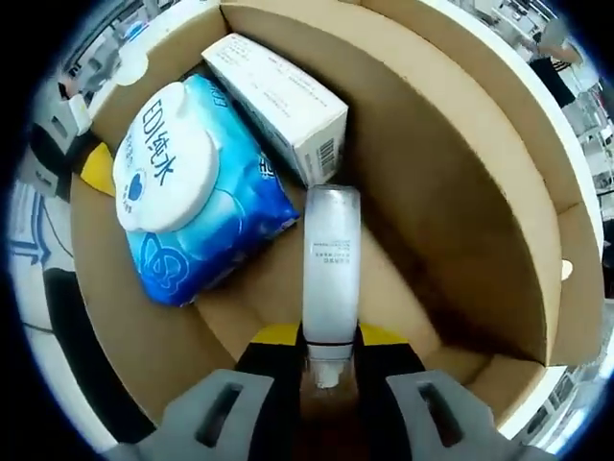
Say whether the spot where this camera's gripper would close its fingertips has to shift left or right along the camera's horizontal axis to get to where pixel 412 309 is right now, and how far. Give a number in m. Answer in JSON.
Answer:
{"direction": "right", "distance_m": 0.048}

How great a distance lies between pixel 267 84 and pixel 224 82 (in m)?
0.048

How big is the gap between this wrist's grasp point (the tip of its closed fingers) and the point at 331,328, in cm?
3.4

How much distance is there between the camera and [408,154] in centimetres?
6.1

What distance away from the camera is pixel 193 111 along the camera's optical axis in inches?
2.91

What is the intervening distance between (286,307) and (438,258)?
0.093 metres

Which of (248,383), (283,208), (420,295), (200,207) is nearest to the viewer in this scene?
(248,383)

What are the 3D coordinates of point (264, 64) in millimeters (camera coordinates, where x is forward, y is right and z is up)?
(68, -28, 81)

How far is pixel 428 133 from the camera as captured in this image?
4.7 cm

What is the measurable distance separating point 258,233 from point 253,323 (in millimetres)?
67

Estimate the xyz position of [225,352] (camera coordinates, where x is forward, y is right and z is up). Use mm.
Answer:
(114, -69, -84)

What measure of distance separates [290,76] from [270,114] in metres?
0.023

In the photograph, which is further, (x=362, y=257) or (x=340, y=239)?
(x=362, y=257)

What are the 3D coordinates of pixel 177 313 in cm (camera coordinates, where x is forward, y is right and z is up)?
(10.0, -9.5, -5.1)

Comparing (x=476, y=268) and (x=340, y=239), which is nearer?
(x=476, y=268)

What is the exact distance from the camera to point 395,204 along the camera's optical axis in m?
0.095

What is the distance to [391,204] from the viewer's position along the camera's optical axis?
99mm

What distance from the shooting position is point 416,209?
8.1cm

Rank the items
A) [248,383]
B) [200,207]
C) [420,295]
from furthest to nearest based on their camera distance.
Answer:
[420,295]
[200,207]
[248,383]

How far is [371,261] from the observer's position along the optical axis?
0.399 feet

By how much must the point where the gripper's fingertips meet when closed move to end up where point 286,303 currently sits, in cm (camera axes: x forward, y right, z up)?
(-0.8, -3.4, 1.2)

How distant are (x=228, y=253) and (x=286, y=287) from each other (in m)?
0.047

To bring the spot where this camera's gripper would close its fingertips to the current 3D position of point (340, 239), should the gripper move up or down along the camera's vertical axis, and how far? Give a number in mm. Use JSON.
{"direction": "up", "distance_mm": 53}

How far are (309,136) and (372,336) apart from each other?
0.299ft

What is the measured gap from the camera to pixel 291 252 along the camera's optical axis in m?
0.123

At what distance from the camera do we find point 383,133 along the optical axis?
64 millimetres
